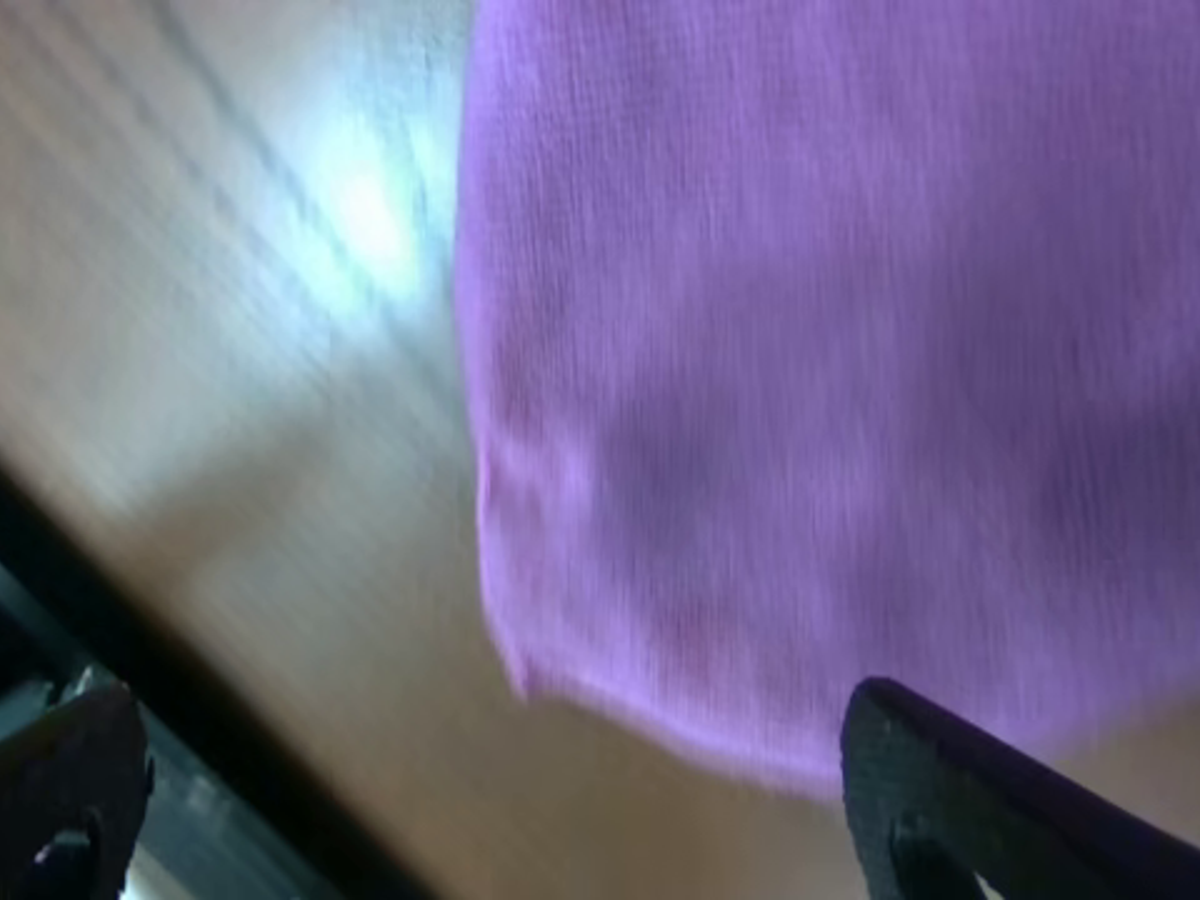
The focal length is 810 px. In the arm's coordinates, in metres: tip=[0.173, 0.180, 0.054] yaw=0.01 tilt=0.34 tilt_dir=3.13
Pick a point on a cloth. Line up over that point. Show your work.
Cloth: at (876, 233)
Spot straight below the gripper: (610, 484)
Error right in the image ≈ 0.037 m
Error up in the image ≈ 0.050 m
Image right, in the arm's axes = (cos(yaw), sin(yaw)) = (cos(0.01), sin(0.01)) = (1.000, 0.010)
Image up, in the arm's axes = (-sin(yaw), cos(yaw)) = (-0.010, 1.000)
Move = error right * image right + error up * image up = 0.037 * (1.000, 0.010) + 0.050 * (-0.010, 1.000) = (0.036, 0.050) m
Goal = tip + move = (0.173, 0.180) + (0.036, 0.050) = (0.209, 0.230) m
Length of the move = sqrt(0.036^2 + 0.050^2) = 0.062 m
Lined up already (within 0.02 m)? 0.062 >= 0.02, so no
